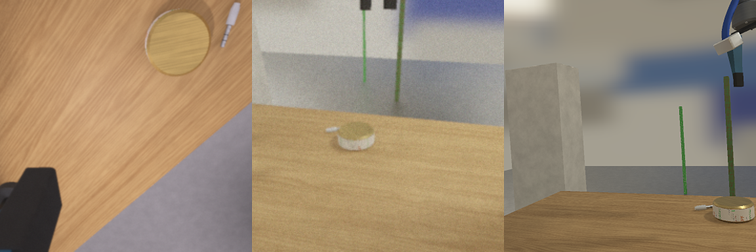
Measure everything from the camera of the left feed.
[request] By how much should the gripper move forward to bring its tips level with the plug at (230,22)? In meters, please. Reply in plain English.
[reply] The gripper's remaining advance to be level with the plug at (230,22) is 0.268 meters.
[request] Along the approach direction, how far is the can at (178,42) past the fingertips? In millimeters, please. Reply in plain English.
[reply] The along-axis distance from the fingertips to the can at (178,42) works out to 245 millimeters.
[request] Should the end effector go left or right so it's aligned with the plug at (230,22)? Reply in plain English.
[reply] In this image, the plug at (230,22) sits on the gripper's right.
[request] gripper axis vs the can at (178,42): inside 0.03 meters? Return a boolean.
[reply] false
